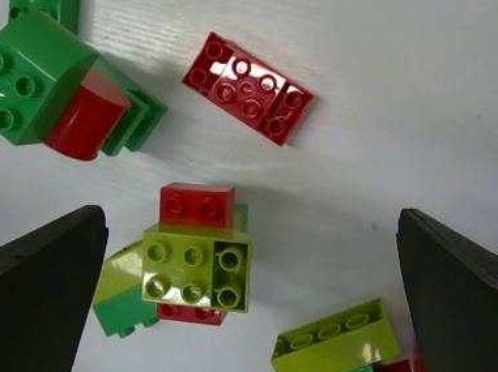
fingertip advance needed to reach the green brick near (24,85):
2.7 in
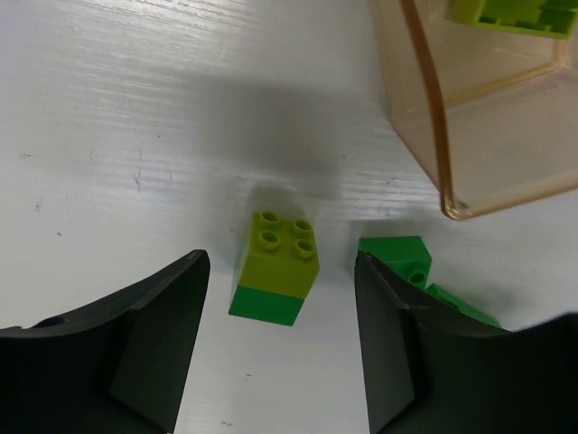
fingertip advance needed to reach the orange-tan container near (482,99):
1.9 in
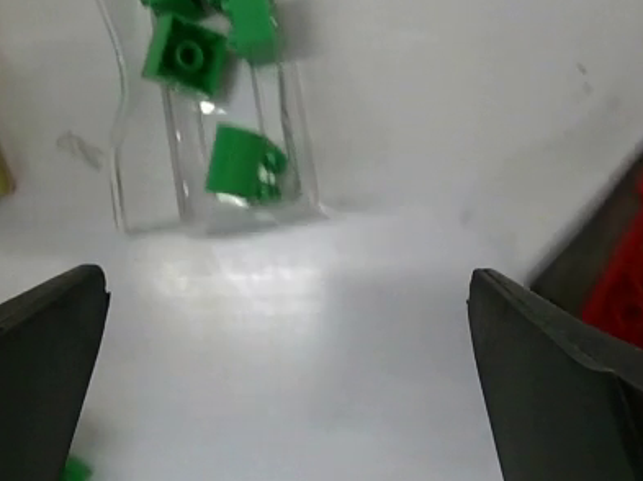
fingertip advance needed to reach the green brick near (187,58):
7.1 in
